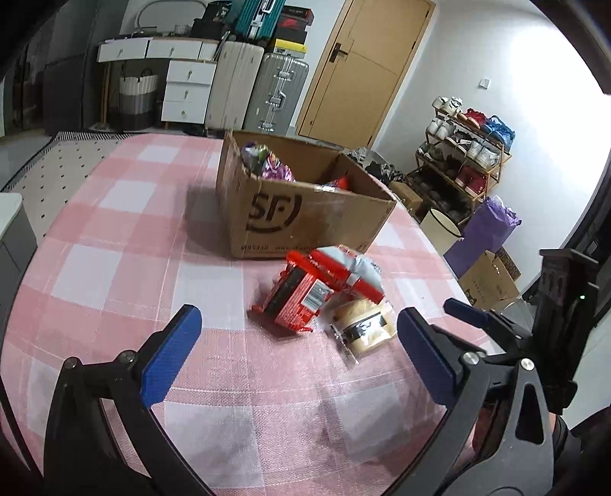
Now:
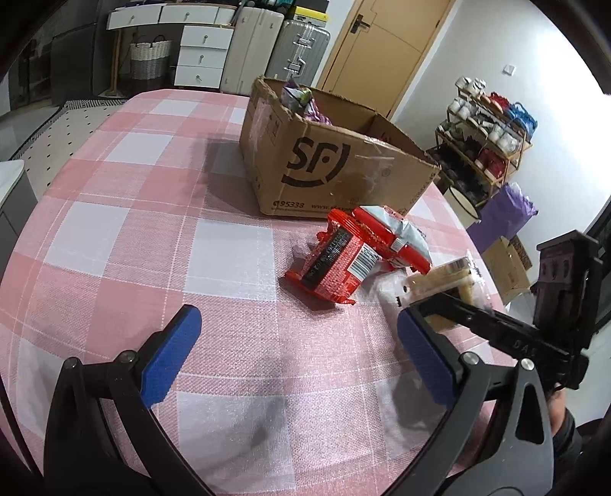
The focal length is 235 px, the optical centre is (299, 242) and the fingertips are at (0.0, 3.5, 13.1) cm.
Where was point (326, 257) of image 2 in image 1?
[283, 293]
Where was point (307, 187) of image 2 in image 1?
[268, 233]
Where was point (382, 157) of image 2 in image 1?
[333, 202]
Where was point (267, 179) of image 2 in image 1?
[234, 229]
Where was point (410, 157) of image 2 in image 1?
[361, 197]
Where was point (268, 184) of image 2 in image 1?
[235, 233]
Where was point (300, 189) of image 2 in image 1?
[262, 234]
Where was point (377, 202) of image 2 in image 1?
[333, 241]
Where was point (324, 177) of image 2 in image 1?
[282, 224]
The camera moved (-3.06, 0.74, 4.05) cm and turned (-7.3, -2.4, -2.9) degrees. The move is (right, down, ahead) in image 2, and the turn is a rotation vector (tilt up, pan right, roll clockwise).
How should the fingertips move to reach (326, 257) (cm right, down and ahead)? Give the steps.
In image 1: (283, 293)
Lens distortion: small
Without the rotation = (283, 293) rotated by (7.3, 2.4, 2.9) degrees = (291, 262)
Shift in x = 291 - 326 = -35 px
Pixels from centre = 291 - 299 = -8 px
Depth = (focal length * move right - pixels from centre * move ahead) / shift = (235 * (-3.06) - (-8) * 4.05) / (-35) = (-719.1 - (-32.4)) / (-35) = -686.7 / (-35) = 19.6 cm
Right of the camera = (x - centre x) * depth / focal length = (326 - 299) * 19.6 / 235 = 2.3 cm
Down from the camera = (y - centre y) * depth / focal length = (257 - 242) * 19.6 / 235 = 1.3 cm
From the fingertips = (right, down, depth) - fingertips = (2.3, 1.3, 19.6) - (0.0, 3.5, 13.1) = (2.3, -2.2, 6.5) cm
Between the fingers? no
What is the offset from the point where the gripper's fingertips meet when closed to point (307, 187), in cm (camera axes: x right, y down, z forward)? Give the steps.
In image 1: (268, 233)
Lens distortion: small
Without the rotation = (268, 233) rotated by (7.3, 2.4, 2.9) degrees = (279, 201)
Shift in x = 279 - 307 = -28 px
Pixels from centre = 279 - 299 = -20 px
Depth = (focal length * move right - pixels from centre * move ahead) / shift = (235 * (-3.06) - (-20) * 4.05) / (-28) = (-719.1 - (-81)) / (-28) = -638.1 / (-28) = 22.8 cm
Right of the camera = (x - centre x) * depth / focal length = (307 - 299) * 22.8 / 235 = 0.8 cm
Down from the camera = (y - centre y) * depth / focal length = (187 - 242) * 22.8 / 235 = -5.3 cm
From the fingertips = (right, down, depth) - fingertips = (0.8, -5.3, 22.8) - (0.0, 3.5, 13.1) = (0.8, -8.8, 9.7) cm
Between the fingers? no
